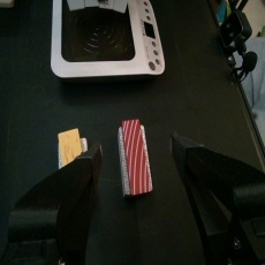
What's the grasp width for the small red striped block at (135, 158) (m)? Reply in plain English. The small red striped block at (135, 158) is roughly 0.036 m across.
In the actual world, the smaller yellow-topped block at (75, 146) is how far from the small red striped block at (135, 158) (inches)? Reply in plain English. distance from the smaller yellow-topped block at (75, 146) to the small red striped block at (135, 158) is roughly 2.9 in
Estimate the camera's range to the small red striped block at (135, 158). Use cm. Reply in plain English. From the viewpoint of this photo, the small red striped block at (135, 158) is 22.8 cm away.
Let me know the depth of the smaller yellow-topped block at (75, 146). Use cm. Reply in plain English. The z-distance from the camera to the smaller yellow-topped block at (75, 146) is 21.2 cm.
